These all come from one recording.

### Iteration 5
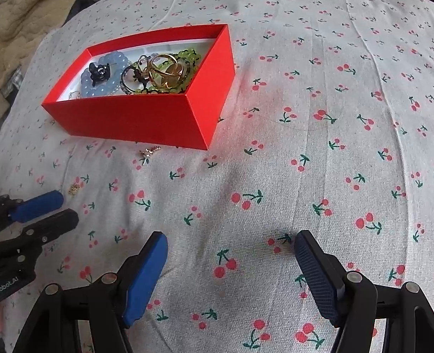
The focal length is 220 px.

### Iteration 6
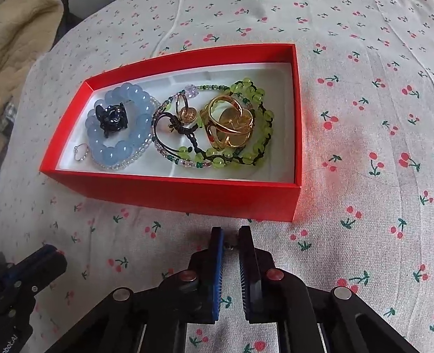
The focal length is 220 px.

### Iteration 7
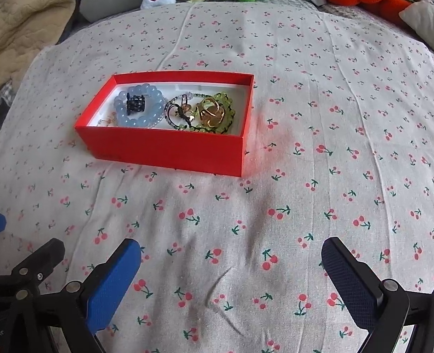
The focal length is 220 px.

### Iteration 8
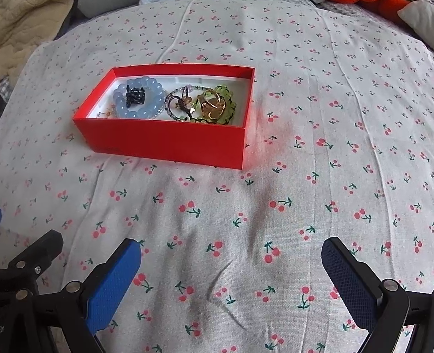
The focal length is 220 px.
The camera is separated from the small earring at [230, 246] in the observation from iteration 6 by 0.12 m.
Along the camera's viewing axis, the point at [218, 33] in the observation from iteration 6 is 0.20 m out.
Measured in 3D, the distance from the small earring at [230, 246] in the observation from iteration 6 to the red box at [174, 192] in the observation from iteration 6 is 0.05 m.
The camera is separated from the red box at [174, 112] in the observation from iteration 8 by 0.20 m.
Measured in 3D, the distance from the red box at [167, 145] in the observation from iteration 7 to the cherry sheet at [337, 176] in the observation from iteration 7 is 0.16 m.
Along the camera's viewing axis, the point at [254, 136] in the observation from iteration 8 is 0.23 m out.
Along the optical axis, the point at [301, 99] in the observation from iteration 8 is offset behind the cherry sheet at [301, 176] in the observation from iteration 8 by 0.06 m.
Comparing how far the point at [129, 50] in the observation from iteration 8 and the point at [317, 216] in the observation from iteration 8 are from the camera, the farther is the point at [129, 50] in the observation from iteration 8.
